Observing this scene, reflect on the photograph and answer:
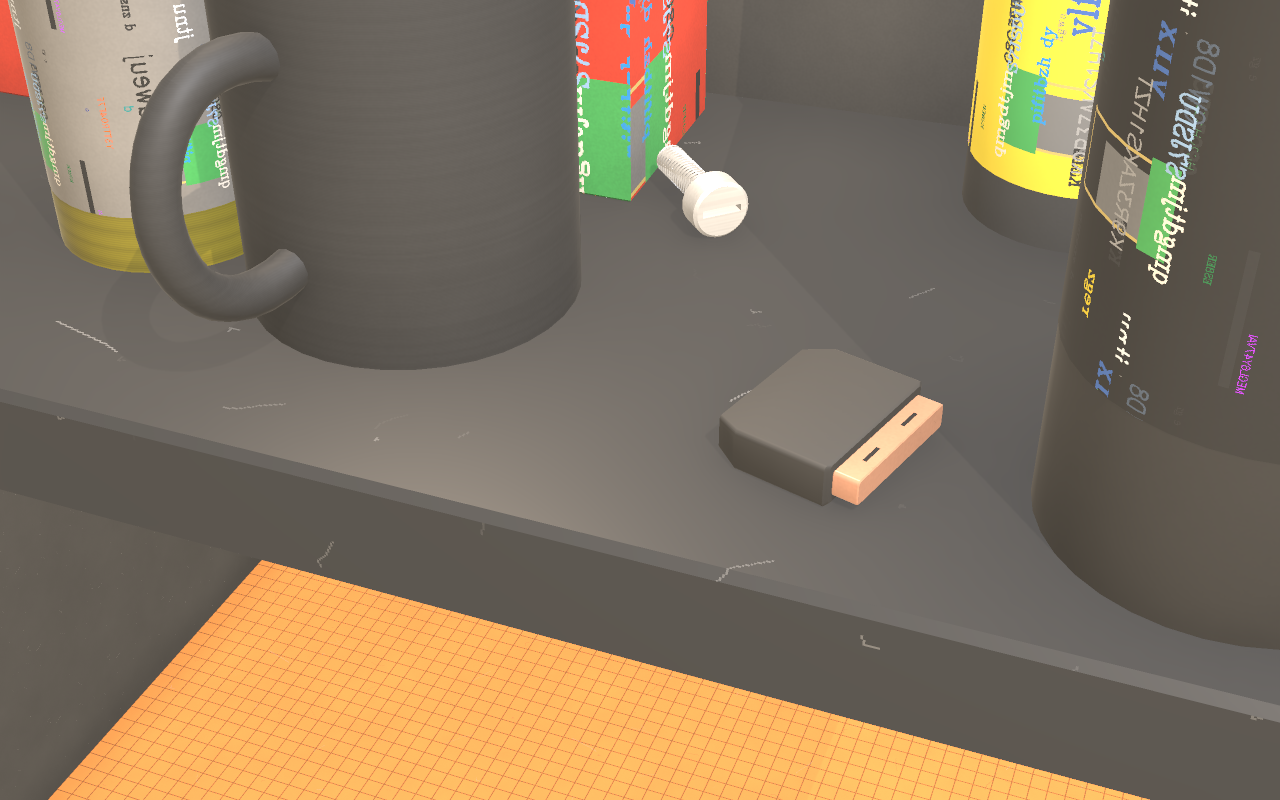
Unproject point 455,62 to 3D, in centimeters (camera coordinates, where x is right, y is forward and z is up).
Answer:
(-3.7, 33.5, 6.7)

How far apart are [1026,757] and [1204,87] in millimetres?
128

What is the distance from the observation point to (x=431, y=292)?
0.362 metres

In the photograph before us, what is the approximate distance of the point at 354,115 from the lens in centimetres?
33.8

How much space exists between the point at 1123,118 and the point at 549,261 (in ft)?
0.478

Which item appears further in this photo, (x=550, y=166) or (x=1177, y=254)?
(x=550, y=166)

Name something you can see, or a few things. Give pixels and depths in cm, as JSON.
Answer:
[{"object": "bolt", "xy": [704, 193], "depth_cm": 41.3}]

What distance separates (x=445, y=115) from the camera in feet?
1.117

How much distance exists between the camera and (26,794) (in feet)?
3.939

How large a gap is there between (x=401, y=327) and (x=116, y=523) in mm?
937

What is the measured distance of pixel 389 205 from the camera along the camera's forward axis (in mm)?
349

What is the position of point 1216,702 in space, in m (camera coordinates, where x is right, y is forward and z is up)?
(0.099, 0.289, -0.052)

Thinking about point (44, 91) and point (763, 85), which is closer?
point (44, 91)

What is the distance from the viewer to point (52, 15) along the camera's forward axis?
0.373 meters

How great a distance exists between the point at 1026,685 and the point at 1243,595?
0.134 feet

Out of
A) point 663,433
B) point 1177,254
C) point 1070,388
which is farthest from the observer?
point 663,433

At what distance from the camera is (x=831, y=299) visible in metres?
0.397

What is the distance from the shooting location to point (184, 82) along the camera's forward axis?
1.050ft
